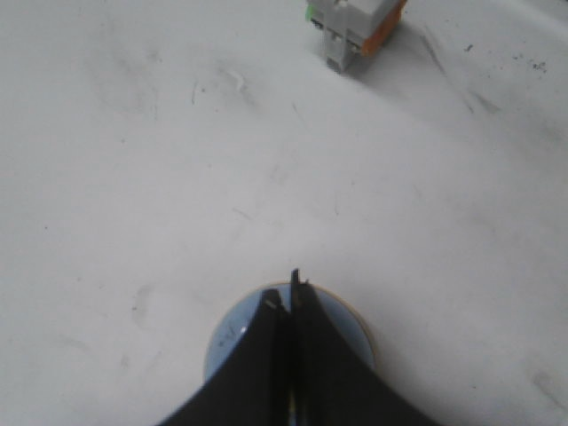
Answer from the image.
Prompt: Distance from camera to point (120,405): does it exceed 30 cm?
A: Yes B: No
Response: B: No

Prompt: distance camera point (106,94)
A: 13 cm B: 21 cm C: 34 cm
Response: B: 21 cm

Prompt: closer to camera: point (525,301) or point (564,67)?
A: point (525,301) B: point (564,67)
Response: A: point (525,301)

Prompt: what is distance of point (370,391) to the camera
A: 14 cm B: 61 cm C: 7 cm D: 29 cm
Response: C: 7 cm

